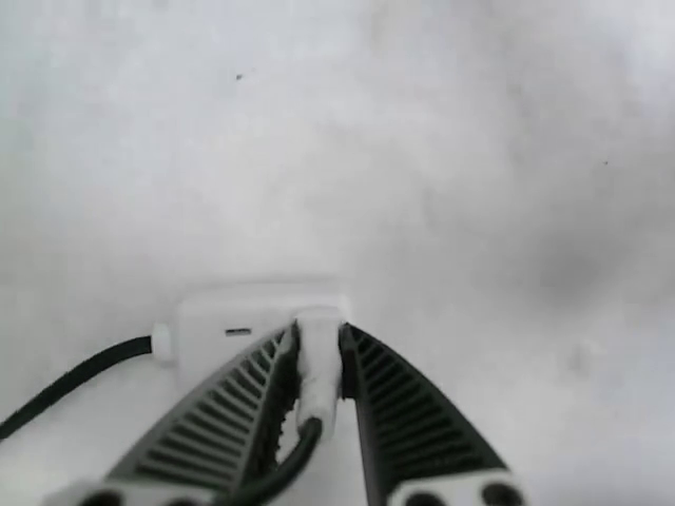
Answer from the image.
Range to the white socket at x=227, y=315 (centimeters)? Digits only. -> 14.3
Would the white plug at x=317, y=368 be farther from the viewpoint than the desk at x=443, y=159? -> no
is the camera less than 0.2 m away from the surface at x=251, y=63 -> yes
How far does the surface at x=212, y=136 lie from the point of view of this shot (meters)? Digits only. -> 0.138
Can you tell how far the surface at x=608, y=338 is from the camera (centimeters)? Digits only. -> 15.7
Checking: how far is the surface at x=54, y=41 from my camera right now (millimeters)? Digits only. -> 130
